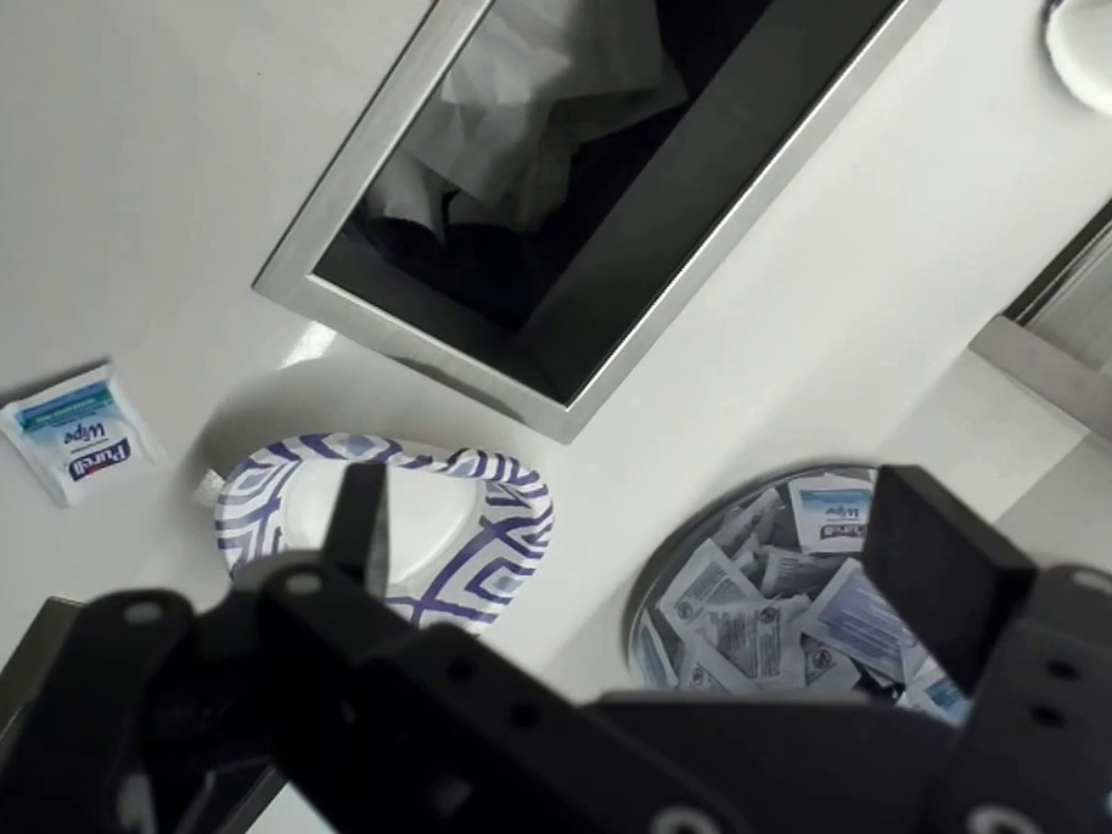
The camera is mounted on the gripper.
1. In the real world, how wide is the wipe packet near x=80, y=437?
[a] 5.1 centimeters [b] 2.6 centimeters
[a] 5.1 centimeters
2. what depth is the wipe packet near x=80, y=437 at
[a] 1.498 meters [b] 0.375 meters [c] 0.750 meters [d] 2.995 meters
[b] 0.375 meters
